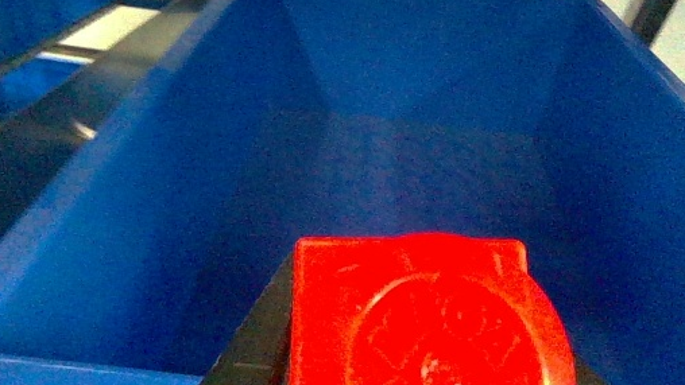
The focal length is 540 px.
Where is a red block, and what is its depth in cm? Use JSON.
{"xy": [432, 356], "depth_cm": 6.4}
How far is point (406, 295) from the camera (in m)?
0.068
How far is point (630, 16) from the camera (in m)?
0.911
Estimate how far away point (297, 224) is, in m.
0.479
